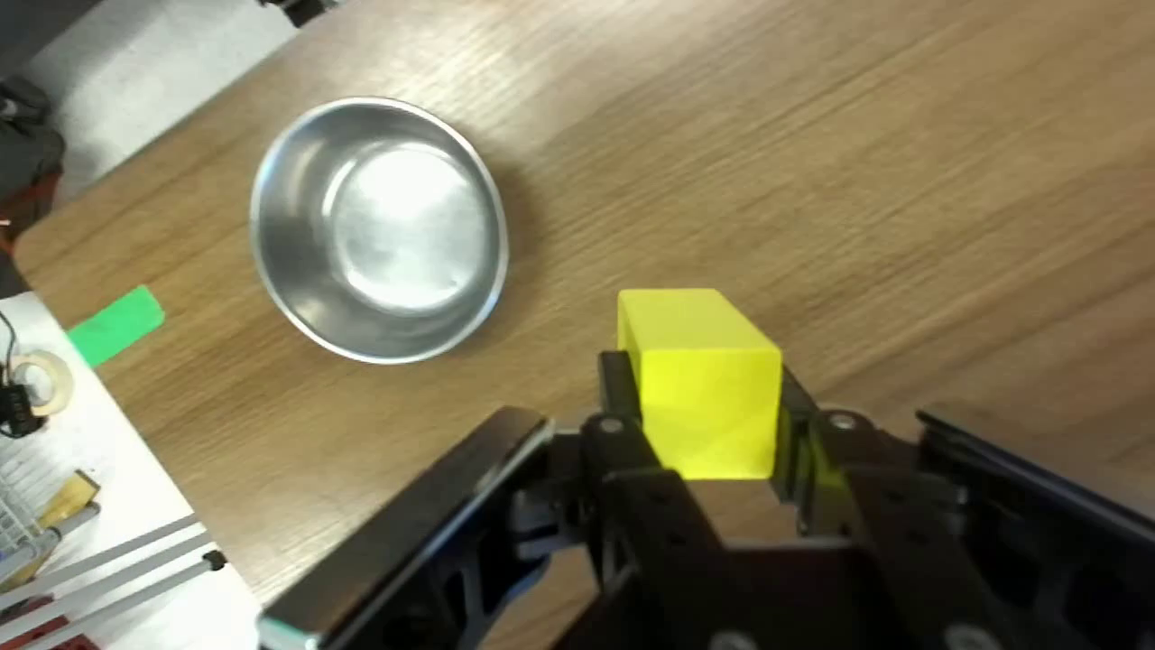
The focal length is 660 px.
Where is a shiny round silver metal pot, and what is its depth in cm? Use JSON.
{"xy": [401, 231], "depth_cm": 34.1}
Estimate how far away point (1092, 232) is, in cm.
32.1
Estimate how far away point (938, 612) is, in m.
0.074
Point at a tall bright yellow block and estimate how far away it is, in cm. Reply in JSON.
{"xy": [709, 415], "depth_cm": 14.5}
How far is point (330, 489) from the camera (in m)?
0.385
